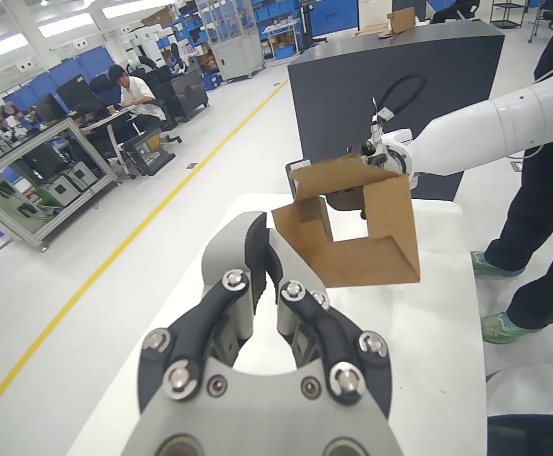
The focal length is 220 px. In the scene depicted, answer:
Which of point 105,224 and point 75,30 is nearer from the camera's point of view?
point 105,224

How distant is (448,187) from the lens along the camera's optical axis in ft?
3.41

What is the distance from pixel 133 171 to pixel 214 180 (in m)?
1.44

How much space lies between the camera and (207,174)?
7.682ft

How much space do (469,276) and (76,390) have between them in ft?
5.71

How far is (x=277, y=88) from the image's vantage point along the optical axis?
402.2 centimetres

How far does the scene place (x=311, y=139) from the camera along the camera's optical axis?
3.638 feet

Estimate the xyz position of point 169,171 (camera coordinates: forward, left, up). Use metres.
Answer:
(2.658, 1.335, 0.707)

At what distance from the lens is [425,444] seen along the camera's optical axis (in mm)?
253

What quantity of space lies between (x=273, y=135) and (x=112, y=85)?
286.3cm

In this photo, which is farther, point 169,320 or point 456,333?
point 169,320

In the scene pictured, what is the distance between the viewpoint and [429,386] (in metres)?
0.30

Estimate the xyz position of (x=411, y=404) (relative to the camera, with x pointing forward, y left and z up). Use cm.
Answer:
(28.7, -18.5, -24.1)

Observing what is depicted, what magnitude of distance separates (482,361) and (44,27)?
27.167ft

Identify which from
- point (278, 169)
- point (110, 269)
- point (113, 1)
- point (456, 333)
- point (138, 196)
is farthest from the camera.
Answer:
point (113, 1)

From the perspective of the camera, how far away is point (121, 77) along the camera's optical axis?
2588 mm

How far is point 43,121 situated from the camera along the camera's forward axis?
2.52 m

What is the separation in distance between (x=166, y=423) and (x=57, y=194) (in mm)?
3172

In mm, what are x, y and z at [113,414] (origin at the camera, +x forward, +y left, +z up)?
(353, 299, -343)

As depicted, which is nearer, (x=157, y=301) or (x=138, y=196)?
(x=157, y=301)

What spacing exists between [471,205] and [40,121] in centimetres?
457.7

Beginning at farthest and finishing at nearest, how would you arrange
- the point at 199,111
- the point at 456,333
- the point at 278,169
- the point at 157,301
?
1. the point at 199,111
2. the point at 278,169
3. the point at 157,301
4. the point at 456,333

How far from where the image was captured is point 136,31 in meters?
3.26
